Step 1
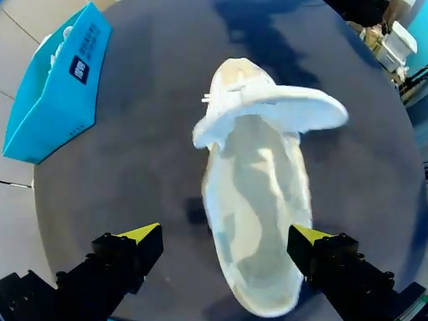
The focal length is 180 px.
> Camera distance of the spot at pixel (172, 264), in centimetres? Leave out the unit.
22.0
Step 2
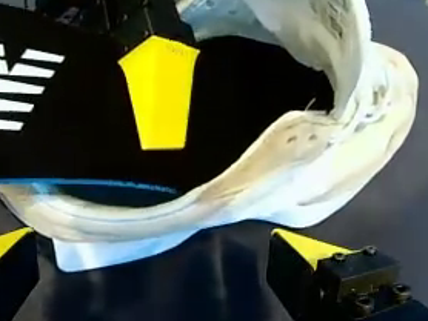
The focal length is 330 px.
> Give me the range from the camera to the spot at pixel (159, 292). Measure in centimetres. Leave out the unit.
18.8
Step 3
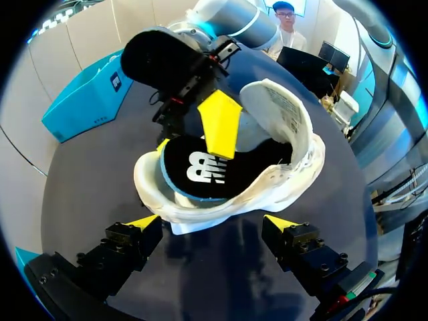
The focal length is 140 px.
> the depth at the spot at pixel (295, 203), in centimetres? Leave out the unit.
20.0
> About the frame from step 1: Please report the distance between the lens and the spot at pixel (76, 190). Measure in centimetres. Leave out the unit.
27.2
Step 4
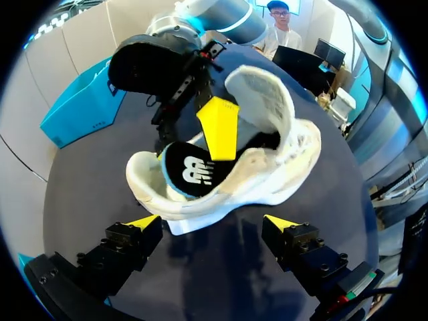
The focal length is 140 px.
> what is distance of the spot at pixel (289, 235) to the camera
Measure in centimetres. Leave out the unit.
6.6
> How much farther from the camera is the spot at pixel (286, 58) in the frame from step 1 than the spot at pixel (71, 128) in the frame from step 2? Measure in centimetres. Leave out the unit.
16.5
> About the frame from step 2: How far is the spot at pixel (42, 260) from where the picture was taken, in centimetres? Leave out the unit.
18.1
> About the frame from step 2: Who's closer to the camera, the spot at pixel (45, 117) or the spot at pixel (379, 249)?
spot at pixel (45, 117)
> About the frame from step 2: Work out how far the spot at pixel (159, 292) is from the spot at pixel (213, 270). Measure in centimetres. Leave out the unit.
3.6
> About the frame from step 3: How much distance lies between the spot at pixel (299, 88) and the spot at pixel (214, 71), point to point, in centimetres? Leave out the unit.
44.2
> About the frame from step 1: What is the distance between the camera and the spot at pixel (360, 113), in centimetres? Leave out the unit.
21.4
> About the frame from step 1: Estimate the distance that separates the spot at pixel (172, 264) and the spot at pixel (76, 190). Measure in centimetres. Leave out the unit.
24.0
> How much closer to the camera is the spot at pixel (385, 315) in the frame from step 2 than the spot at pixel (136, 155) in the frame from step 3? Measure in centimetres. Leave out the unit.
18.1
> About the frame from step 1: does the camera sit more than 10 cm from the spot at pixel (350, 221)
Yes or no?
Yes.
